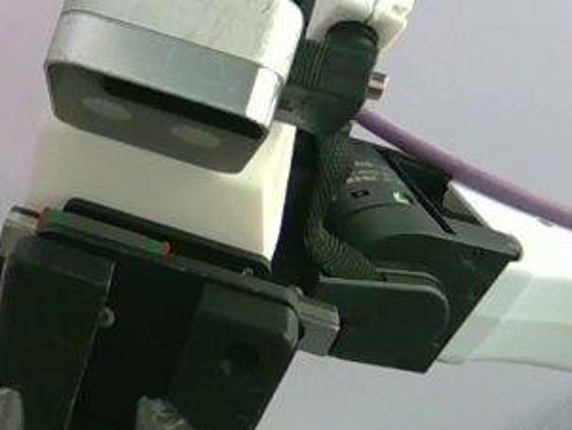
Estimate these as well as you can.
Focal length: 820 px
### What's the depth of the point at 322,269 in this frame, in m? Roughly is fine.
around 0.26 m

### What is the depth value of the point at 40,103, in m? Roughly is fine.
around 0.64 m

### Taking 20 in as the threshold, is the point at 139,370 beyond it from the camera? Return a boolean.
false

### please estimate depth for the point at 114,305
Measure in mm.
around 175 mm

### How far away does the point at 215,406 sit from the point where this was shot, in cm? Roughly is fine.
around 17 cm

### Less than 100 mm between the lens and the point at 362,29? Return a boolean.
false

